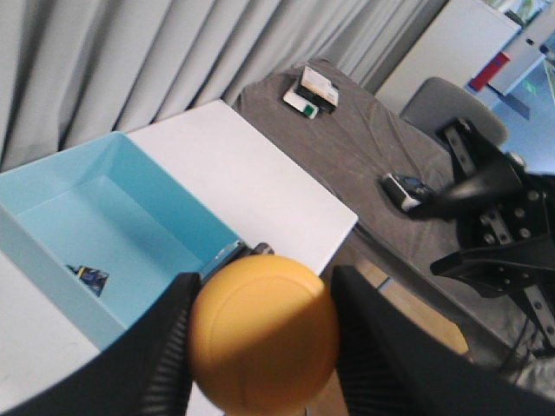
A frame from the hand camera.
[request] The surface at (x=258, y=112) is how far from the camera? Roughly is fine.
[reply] approximately 123 centimetres
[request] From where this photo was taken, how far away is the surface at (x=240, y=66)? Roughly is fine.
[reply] approximately 112 centimetres
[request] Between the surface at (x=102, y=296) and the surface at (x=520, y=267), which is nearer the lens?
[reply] the surface at (x=520, y=267)
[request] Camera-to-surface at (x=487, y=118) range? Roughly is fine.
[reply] approximately 182 centimetres
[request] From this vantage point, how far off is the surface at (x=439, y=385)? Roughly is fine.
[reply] approximately 7 centimetres
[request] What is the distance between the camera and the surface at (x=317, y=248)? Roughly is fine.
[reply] approximately 95 centimetres
